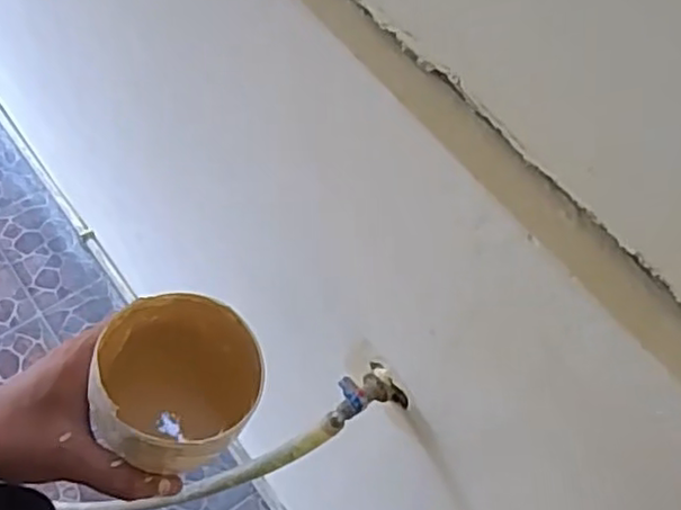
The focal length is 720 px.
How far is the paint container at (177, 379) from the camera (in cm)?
41.1
